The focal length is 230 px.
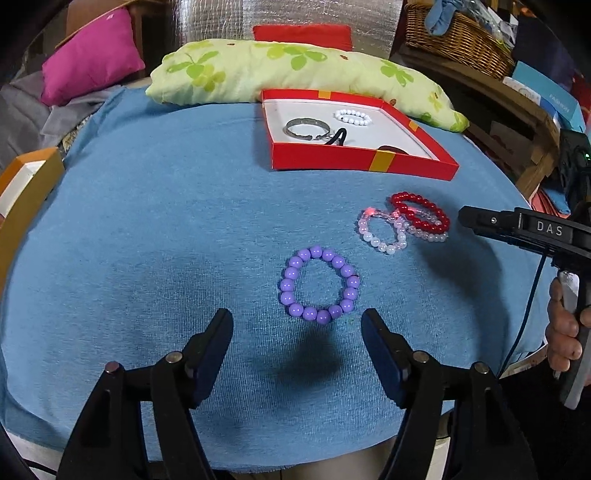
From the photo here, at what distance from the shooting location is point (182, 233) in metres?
0.166

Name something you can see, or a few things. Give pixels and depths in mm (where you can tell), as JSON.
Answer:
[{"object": "blue cloth-covered table", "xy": [166, 222], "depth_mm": 172}, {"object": "round purple bead bracelet", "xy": [320, 284]}]

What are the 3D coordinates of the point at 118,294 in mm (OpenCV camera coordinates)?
(-134, 32, 131)

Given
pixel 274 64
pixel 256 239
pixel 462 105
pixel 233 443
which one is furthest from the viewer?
pixel 462 105

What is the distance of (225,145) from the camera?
25.0 cm

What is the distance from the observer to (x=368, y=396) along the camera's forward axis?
11.6 cm

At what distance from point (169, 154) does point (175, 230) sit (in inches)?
5.58

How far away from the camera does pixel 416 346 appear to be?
0.134 meters

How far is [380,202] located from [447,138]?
0.413 metres

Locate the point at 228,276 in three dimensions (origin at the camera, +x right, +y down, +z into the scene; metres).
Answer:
(-0.046, 0.016, 0.150)

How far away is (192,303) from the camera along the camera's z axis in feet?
0.448

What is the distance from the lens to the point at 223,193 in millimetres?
197

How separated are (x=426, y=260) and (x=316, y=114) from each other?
0.955ft

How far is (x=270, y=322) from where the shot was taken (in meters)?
0.137

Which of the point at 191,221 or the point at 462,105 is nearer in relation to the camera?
the point at 191,221

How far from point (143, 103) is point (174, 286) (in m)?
0.472

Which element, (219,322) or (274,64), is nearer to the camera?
(219,322)

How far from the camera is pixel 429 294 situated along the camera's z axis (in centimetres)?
15.6
